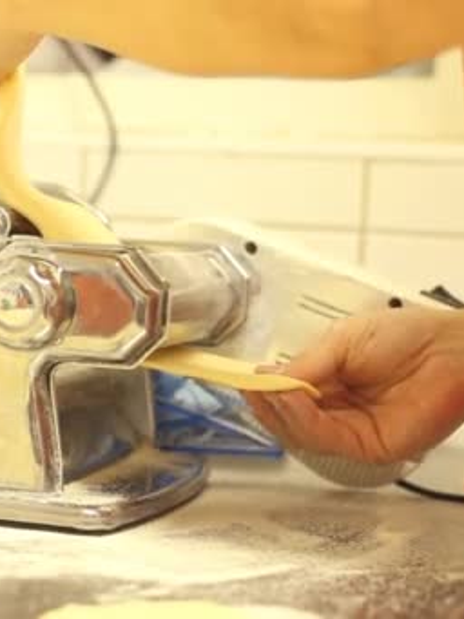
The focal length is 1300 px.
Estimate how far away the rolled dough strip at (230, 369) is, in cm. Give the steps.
Opposite edges: (152, 353), (318, 395)
Actual size ≈ 8.8 cm
Size in the image = √((318 − 152)² + (395 − 353)²) = 171 px
Distance = focal length × actual size / size in the image = 1300 × 8.8 / 171 = 66.9 cm
